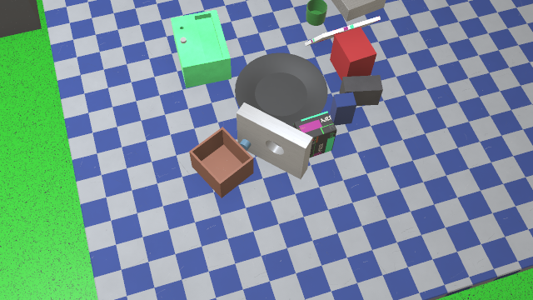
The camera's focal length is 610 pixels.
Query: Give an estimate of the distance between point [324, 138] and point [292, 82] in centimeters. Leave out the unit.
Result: 19
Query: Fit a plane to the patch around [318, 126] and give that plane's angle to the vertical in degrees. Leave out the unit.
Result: 90
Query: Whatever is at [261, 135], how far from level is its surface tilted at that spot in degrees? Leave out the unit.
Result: 90
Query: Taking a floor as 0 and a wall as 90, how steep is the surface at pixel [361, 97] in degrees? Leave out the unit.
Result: 90
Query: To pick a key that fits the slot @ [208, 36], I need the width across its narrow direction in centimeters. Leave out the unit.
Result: 4
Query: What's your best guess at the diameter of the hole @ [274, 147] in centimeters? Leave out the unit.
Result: 4
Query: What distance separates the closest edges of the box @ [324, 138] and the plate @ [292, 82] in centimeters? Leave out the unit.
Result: 2
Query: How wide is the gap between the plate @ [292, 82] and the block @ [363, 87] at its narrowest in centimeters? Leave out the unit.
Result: 3
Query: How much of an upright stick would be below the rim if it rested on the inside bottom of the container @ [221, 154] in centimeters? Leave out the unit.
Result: 6
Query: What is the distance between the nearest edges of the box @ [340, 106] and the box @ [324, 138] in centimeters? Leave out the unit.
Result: 3
